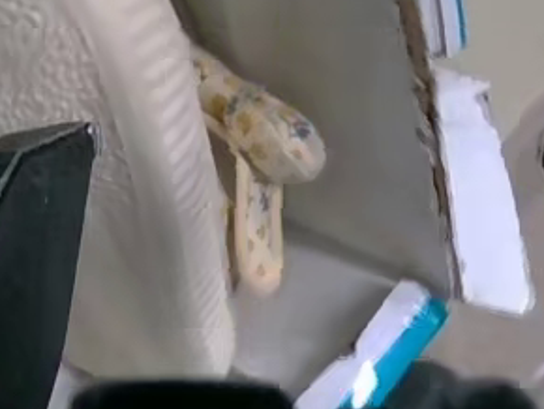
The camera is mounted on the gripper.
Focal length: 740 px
How far back from the lens is the spot at (374, 17)? Give it in millimetres.
Answer:
171 millimeters
What depth does the camera see the spot at (96, 2) at? Give it in millimetres.
Answer:
129 millimeters
Answer this for the image: the spot at (179, 284) closer to the camera than the spot at (74, 23)? True or false?
Answer:
False
Is the camera closer to the spot at (222, 299) than to the spot at (62, 308)? True or false?
Answer:
False
